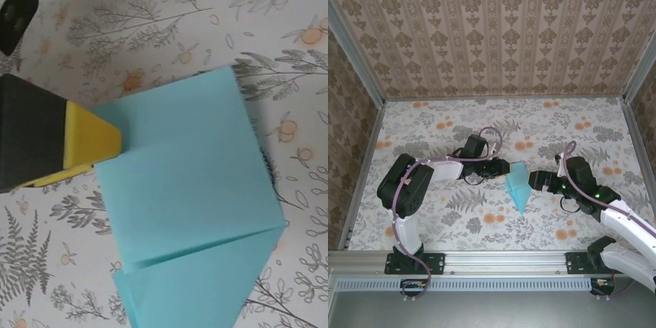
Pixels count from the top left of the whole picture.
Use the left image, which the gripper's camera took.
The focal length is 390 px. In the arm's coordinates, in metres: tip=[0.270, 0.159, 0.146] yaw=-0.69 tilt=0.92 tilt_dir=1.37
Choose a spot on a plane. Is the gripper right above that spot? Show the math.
Plane: pixel (186, 175)
Where the gripper would land: (302, 311)
Offset right in the picture ≈ -0.051 m
Offset up in the picture ≈ 0.078 m
Picture right, in the arm's axes = (cos(yaw), sin(yaw)) = (cos(-0.69), sin(-0.69)) = (0.771, -0.637)
Picture up, in the arm's axes = (-sin(yaw), cos(yaw)) = (0.637, 0.771)
Move = offset right · picture right + offset up · picture up = -0.051 · (0.771, -0.637) + 0.078 · (0.637, 0.771) = (0.010, 0.093) m
New position = tip + move = (0.270, 0.159) + (0.010, 0.093) = (0.280, 0.252) m
Distance to move = √(0.010² + 0.093²) = 0.094 m
Lined up (within 0.02 m)? 0.094 ≥ 0.02, so no
